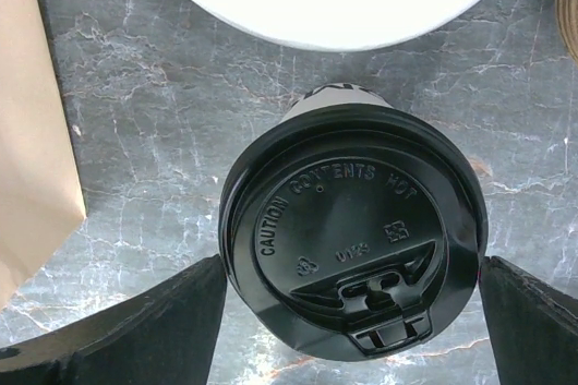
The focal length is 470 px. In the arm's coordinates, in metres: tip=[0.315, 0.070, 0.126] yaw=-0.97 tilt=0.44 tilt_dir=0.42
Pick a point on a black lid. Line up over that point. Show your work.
Black lid: pixel (353, 212)
Going straight down, the gripper lands at: (351, 267)
Gap right in the picture ≈ 0.001 m
Gap up in the picture ≈ 0.020 m
Picture right, in the arm's axes = (cos(yaw), sin(yaw)) = (cos(-0.97), sin(-0.97)) = (0.565, -0.825)
Picture up, in the arm's axes = (-sin(yaw), cos(yaw)) = (0.825, 0.565)
Move = gap right · picture right + gap up · picture up = 0.001 · (0.565, -0.825) + 0.020 · (0.825, 0.565) = (0.017, 0.010) m
New position = tip + move = (0.315, 0.070) + (0.017, 0.010) = (0.332, 0.080) m
Length of the move = √(0.017² + 0.010²) = 0.01972 m
Already lined up (within 0.02 m)? 0.01972 < 0.02, so yes
